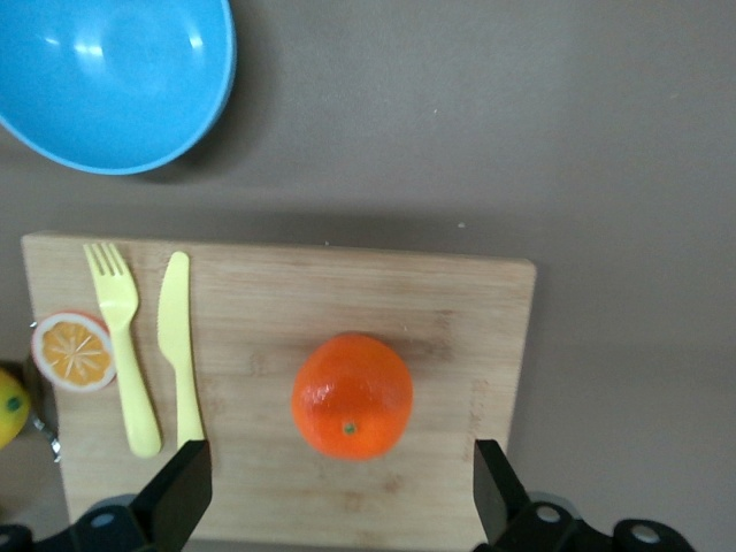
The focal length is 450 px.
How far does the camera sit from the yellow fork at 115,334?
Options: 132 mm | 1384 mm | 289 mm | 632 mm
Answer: 289 mm
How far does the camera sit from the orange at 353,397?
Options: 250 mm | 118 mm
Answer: 250 mm
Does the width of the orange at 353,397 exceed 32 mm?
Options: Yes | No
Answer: Yes
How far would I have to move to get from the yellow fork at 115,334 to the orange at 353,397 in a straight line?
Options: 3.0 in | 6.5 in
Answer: 6.5 in
